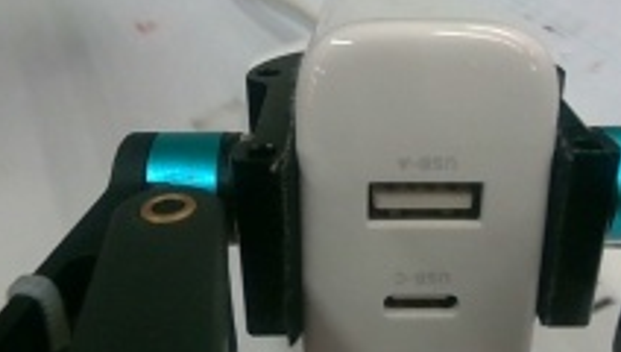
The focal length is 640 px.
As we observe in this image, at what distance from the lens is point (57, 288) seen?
7.4 cm

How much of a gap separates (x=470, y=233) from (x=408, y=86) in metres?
0.022

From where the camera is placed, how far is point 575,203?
80 millimetres

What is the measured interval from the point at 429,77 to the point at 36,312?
50 mm

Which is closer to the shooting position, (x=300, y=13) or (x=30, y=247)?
(x=30, y=247)

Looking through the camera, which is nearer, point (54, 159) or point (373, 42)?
point (373, 42)

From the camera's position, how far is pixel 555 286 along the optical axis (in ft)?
0.279

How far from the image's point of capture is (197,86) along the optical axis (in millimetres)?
301

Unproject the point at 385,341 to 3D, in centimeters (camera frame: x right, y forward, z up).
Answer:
(1.1, 9.0, -2.3)

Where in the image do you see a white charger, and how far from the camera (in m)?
(426, 215), 0.082 m

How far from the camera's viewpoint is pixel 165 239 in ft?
0.229

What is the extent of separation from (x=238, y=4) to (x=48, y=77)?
10.5 cm

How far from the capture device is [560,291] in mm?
85

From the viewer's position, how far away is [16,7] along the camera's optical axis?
39.0cm

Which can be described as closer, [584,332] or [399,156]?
[399,156]

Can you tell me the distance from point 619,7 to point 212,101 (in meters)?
0.189

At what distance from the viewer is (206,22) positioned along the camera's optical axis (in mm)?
335

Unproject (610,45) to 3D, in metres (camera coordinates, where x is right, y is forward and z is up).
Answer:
(0.128, 0.261, 0.056)
